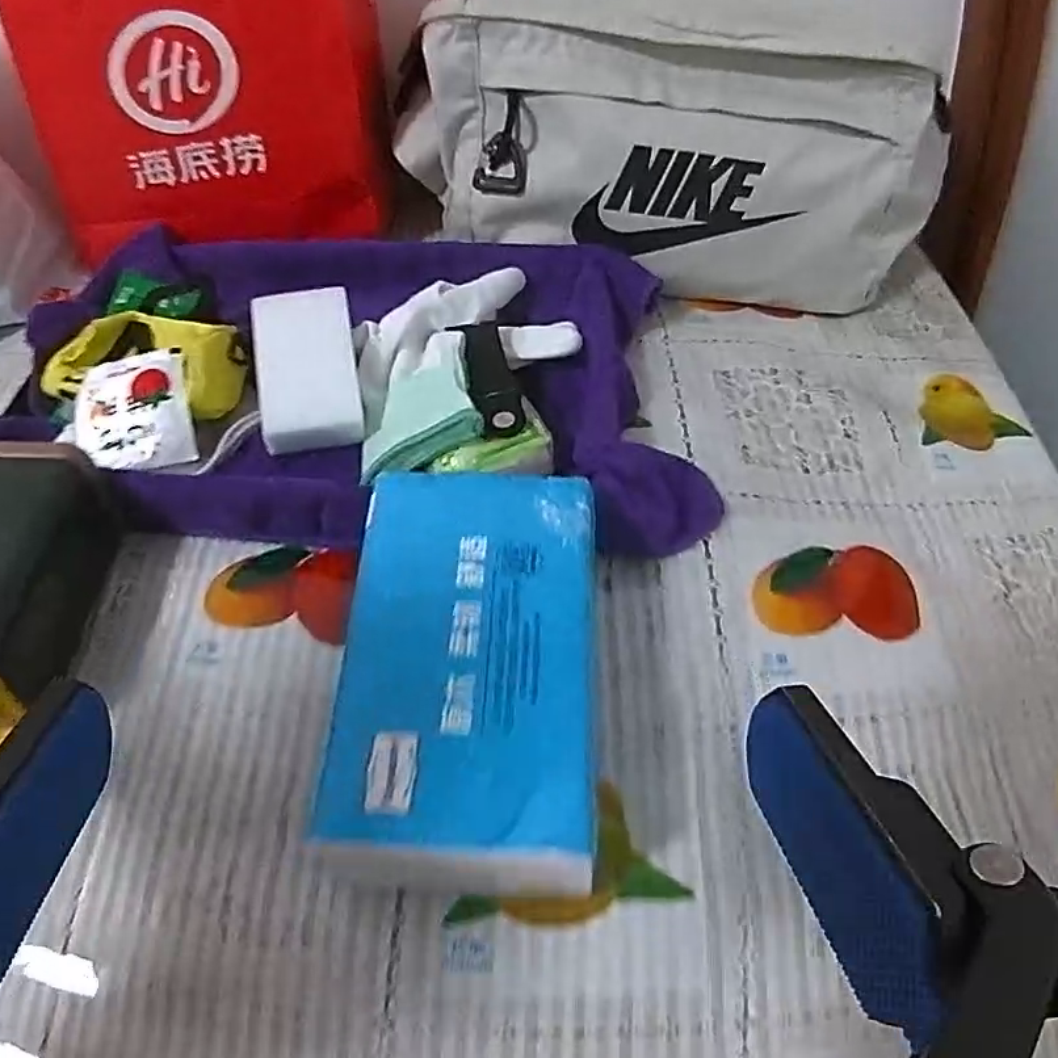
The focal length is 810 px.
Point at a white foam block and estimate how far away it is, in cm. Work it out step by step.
Position in the image: (307, 385)
Endpoints: (254, 377), (355, 364)
Size in pixels = √((355 - 254)² + (377 - 364)²) = 102 px
Actual size ≈ 5.2 cm
Depth = focal length · actual size / size in pixels = 810 · 5.2 / 102 = 41.3 cm
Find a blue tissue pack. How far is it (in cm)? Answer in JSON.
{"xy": [461, 747], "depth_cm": 24.1}
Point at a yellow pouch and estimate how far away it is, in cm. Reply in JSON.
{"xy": [213, 356], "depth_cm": 42.2}
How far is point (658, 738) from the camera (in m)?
0.296
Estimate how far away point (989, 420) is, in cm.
40.0
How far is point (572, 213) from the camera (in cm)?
46.7
